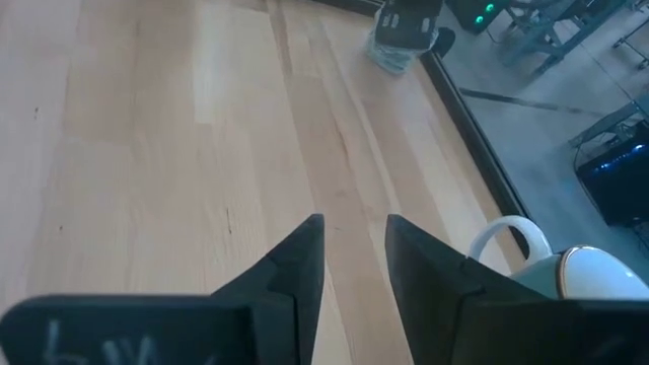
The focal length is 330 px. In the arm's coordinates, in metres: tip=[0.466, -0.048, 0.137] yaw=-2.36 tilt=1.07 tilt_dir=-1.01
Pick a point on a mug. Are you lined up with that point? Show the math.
Mug: at (580, 273)
Going straight down, the gripper lands at: (255, 337)
Gap right in the picture ≈ 0.165 m
Gap up in the picture ≈ 0.024 m
Picture right, in the arm's axes = (cos(yaw), sin(yaw)) = (cos(-2.36), sin(-2.36)) = (-0.710, -0.704)
Picture up, in the arm's axes = (-sin(yaw), cos(yaw)) = (0.704, -0.710)
Move = gap right · picture right + gap up · picture up = 0.165 · (-0.710, -0.704) + 0.024 · (0.704, -0.710) = (-0.100, -0.133) m
New position = tip + move = (0.466, -0.048) + (-0.100, -0.133) = (0.366, -0.181) m
Distance to move = √((-0.100)² + (-0.133)²) = 0.166 m
Lined up (within 0.02 m)? 0.166 ≥ 0.02, so no
